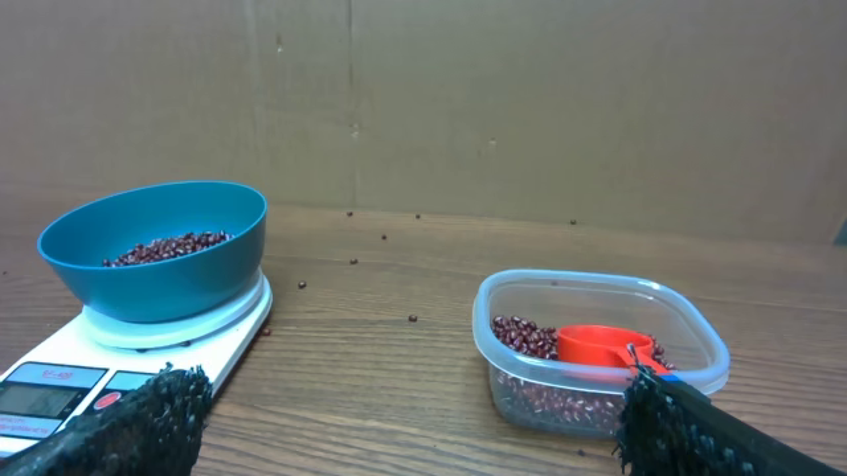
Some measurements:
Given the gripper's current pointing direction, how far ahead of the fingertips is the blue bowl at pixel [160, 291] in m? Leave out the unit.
0.187
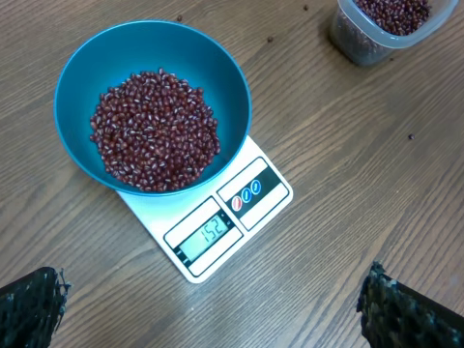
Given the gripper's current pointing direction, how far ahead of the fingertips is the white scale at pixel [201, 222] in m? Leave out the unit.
0.201
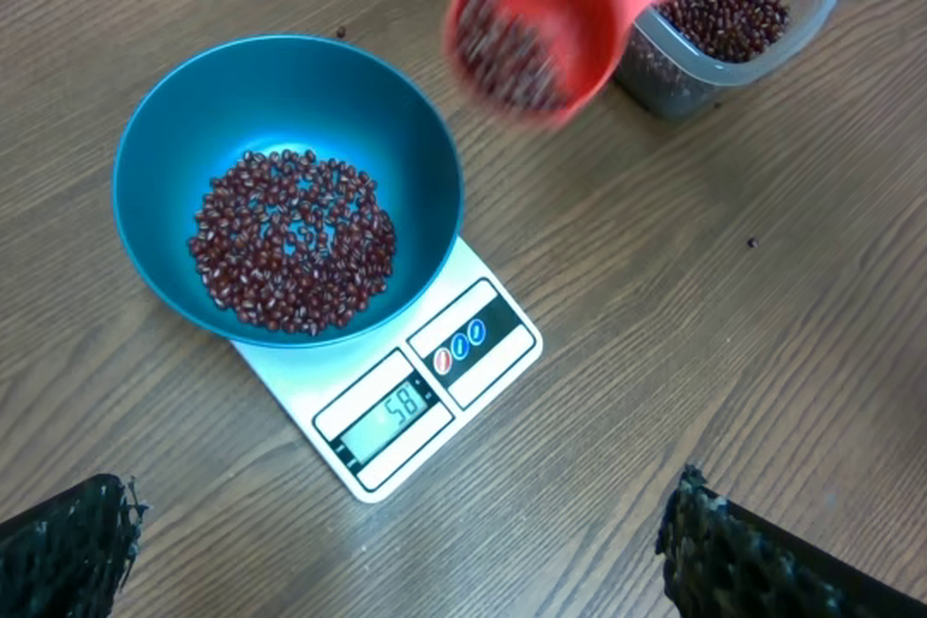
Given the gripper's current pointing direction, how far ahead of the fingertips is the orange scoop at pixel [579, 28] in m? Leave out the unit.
0.156
